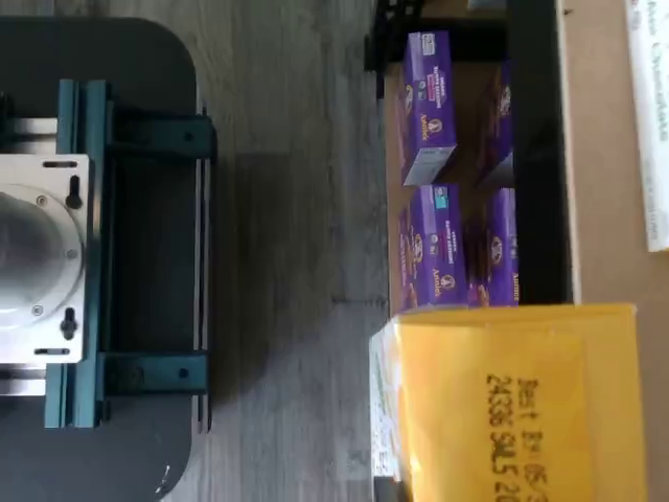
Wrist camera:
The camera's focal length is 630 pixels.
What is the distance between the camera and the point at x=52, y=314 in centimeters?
55.7

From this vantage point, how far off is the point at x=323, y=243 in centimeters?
97.8

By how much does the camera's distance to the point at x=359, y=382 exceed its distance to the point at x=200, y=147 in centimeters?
32.1

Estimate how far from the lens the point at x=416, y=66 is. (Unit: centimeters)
72.8

